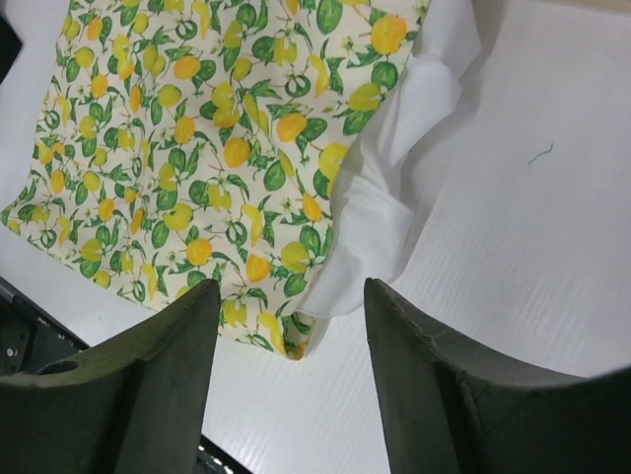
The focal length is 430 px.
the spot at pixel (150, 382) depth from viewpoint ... 77 millimetres
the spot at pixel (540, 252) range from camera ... 266 millimetres
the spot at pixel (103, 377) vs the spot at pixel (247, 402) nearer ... the spot at pixel (103, 377)
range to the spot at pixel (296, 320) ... 296 millimetres
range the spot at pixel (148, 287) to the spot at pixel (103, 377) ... 309 millimetres
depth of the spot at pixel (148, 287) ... 352 millimetres
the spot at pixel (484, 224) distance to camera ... 278 millimetres
